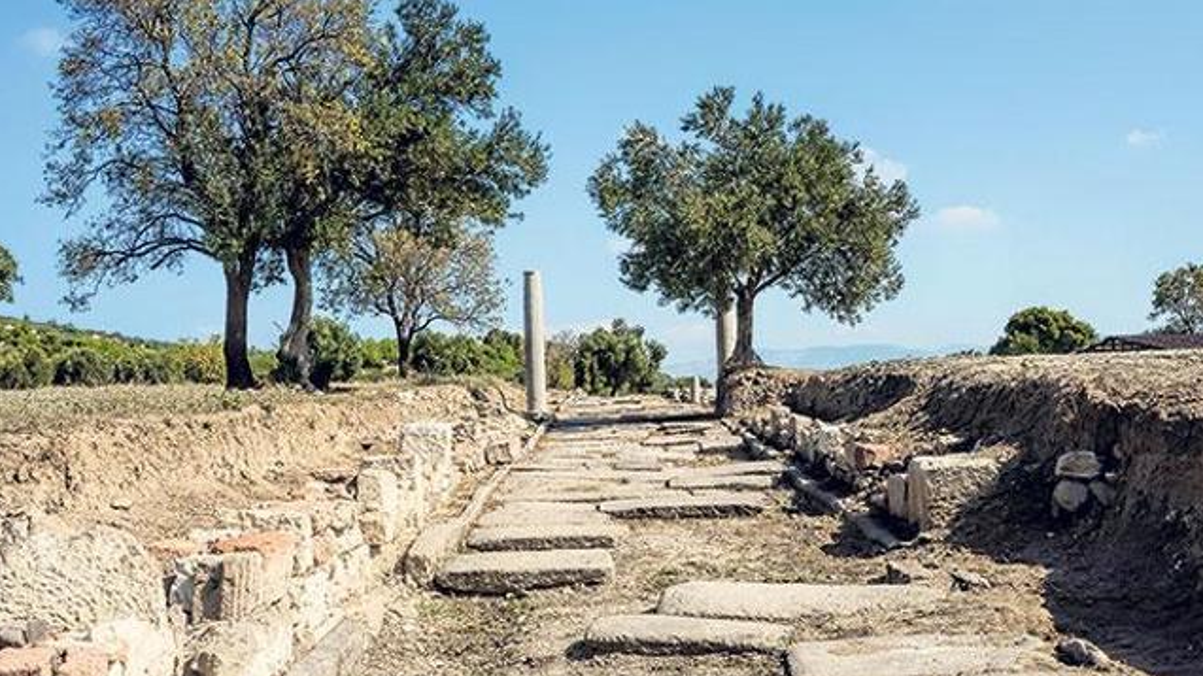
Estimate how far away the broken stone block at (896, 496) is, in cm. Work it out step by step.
Edges: (896, 474), (895, 517)
True size ≈ 30.0 cm
Size in the image = sqrt((896 - 895)^2 + (517 - 474)^2) = 43 px
Focal length ≈ 1190 px
Distance = focal length * true size / size in the image = 1190 * 30.0 / 43 = 830.2 cm
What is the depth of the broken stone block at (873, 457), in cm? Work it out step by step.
Edges: (851, 457), (895, 455)
True size ≈ 36.6 cm
Size in the image = sqrt((895 - 851)^2 + (457 - 455)^2) = 44 px
Distance = focal length * true size / size in the image = 1190 * 36.6 / 44 = 989.9 cm
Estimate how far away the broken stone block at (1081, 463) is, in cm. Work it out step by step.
Edges: (1055, 463), (1102, 467)
True size ≈ 29.7 cm
Size in the image = sqrt((1102 - 1055)^2 + (467 - 463)^2) = 47 px
Distance = focal length * true size / size in the image = 1190 * 29.7 / 47 = 752.0 cm
